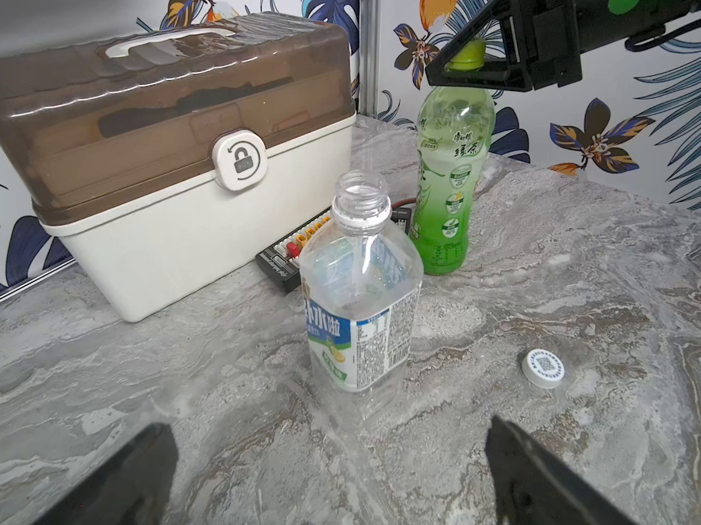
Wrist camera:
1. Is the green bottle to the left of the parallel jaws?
no
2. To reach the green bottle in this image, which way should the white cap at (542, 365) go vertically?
up
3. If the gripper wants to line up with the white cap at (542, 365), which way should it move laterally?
right
